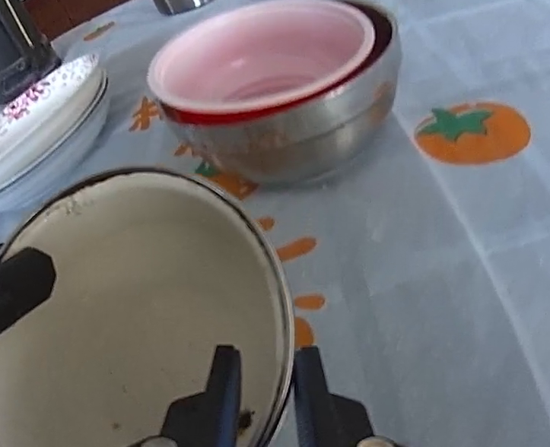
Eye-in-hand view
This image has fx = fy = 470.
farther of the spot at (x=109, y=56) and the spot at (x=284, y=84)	The spot at (x=109, y=56).
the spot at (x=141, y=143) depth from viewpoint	32.9 centimeters.
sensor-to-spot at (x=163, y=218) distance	14.7 centimeters.
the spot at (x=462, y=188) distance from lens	20.4 centimeters.
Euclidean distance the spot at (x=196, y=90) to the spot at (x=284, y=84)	5.1 centimeters.
